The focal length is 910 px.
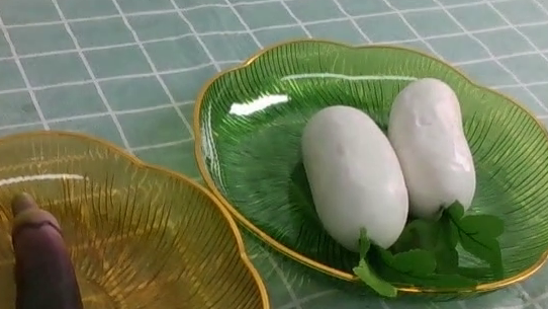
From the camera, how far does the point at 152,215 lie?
543mm

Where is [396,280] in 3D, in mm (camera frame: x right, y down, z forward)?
(68, 69, 503)

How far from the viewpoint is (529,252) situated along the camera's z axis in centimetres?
56.4

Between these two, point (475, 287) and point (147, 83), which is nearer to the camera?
point (475, 287)

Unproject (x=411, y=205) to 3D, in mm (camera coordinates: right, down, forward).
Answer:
(85, 32, 571)

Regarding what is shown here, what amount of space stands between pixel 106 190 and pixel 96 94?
0.419ft

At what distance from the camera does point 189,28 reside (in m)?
0.737

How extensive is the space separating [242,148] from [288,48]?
93 mm

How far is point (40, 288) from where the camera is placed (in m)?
0.458

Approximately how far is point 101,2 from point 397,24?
251mm

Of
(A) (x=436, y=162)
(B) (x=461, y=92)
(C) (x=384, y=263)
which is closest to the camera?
(C) (x=384, y=263)

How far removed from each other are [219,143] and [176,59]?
0.132 metres

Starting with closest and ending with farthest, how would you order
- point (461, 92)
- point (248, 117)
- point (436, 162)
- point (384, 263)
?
point (384, 263), point (436, 162), point (248, 117), point (461, 92)

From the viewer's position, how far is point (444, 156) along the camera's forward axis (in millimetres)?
574

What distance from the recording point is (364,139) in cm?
58.0

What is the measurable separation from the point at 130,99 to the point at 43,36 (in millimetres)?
97

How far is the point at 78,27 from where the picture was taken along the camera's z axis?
27.99 inches

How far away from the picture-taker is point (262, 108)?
634mm

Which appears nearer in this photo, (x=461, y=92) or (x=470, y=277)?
(x=470, y=277)

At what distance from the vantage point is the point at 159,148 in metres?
0.617

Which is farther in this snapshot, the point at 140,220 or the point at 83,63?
the point at 83,63

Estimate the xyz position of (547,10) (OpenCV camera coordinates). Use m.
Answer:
(0.247, -0.130, 0.856)

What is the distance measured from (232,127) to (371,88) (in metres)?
0.121
